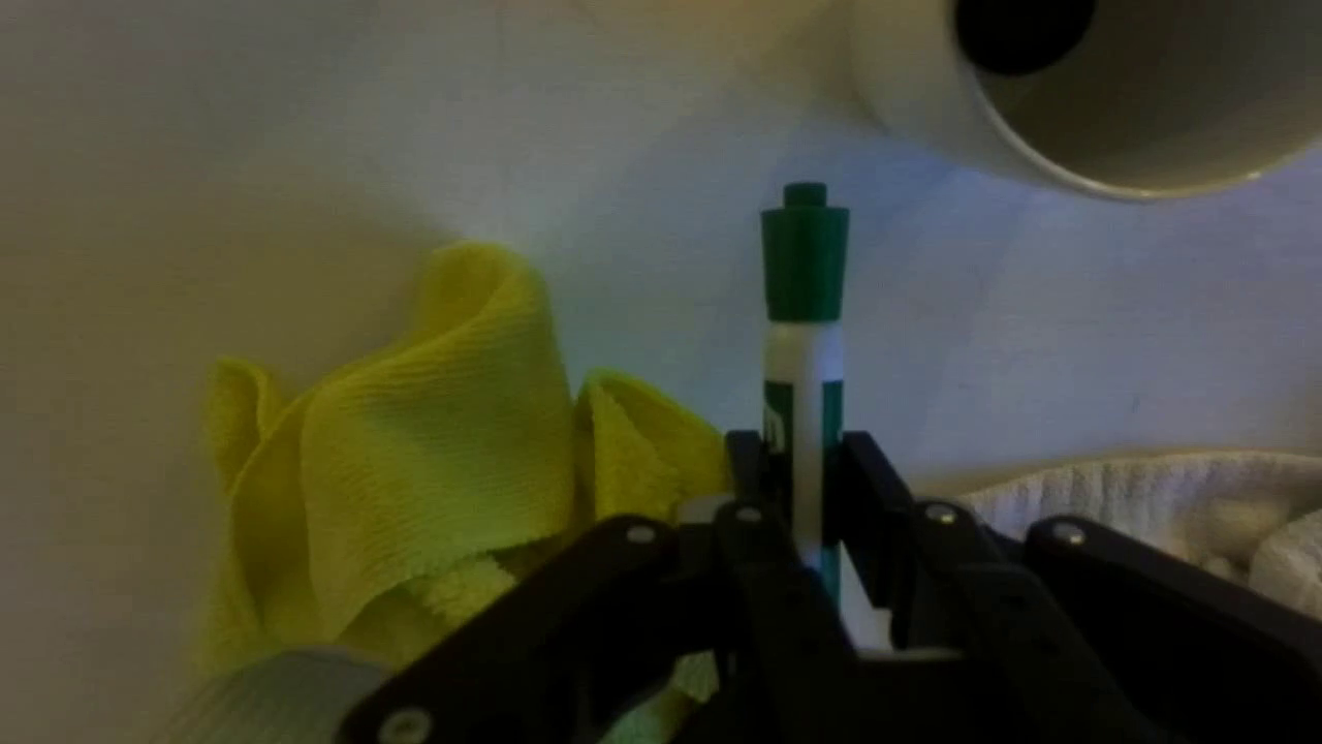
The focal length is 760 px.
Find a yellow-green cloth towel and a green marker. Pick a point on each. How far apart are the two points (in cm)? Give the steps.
Yellow-green cloth towel: pixel (415, 478), depth ≈ 17.9 cm
Green marker: pixel (806, 228), depth ≈ 14.9 cm
Gap across the image ≈ 10.2 cm
Depth gap = 17.9 − 14.9 = 3.0 cm
Total distance = √(gap across the image² + depth gap²) = √(10.2² + 3.0²) = 10.6 cm
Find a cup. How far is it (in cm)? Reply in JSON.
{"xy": [1172, 106], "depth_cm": 15.9}
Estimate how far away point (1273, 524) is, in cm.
25.2
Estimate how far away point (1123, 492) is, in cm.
24.9
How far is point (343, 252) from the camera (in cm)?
23.4
